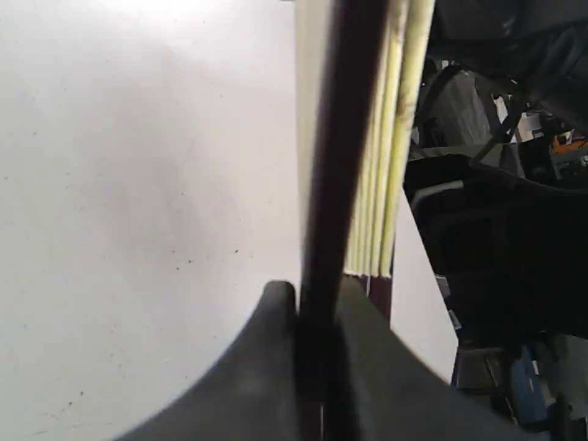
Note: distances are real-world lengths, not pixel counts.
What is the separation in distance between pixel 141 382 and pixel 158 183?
10.2 cm

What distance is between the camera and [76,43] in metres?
0.271

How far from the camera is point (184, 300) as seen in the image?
29.6 cm

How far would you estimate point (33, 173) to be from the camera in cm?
23.5

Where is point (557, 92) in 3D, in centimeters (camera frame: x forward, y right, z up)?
(33.9, 16.4, 8.0)

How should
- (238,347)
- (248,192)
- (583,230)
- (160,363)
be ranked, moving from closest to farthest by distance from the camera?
(238,347) < (160,363) < (248,192) < (583,230)

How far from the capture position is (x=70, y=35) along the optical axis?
26.9 cm

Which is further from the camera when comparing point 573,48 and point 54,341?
point 573,48

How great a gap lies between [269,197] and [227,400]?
1.073ft

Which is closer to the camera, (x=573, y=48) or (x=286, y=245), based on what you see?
(x=573, y=48)

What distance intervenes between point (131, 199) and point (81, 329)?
0.070m

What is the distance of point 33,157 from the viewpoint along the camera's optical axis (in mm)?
237

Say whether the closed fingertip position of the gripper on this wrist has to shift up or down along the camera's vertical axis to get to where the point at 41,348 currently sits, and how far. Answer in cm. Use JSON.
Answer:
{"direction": "down", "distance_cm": 2.7}

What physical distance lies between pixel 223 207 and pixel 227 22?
0.491 feet

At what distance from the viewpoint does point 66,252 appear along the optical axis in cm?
24.0

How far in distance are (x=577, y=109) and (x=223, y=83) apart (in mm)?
231

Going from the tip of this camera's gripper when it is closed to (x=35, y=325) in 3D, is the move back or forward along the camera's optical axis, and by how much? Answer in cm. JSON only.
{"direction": "forward", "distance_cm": 9.8}

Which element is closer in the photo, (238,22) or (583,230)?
(238,22)

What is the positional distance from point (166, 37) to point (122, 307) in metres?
0.170

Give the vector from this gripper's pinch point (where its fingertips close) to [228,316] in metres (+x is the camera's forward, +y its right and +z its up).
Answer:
(0.204, -0.042, -0.034)

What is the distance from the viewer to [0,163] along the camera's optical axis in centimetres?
22.3

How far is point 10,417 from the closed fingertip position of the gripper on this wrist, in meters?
0.142

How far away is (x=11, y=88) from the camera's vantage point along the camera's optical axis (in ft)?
0.770

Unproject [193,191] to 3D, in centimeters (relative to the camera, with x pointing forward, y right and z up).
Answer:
(32.3, -5.9, 1.7)

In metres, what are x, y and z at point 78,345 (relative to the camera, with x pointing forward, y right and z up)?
(0.236, -0.089, -0.052)

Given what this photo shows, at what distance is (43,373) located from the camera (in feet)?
0.720

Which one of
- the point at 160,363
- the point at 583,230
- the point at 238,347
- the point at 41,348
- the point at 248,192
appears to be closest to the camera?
the point at 238,347
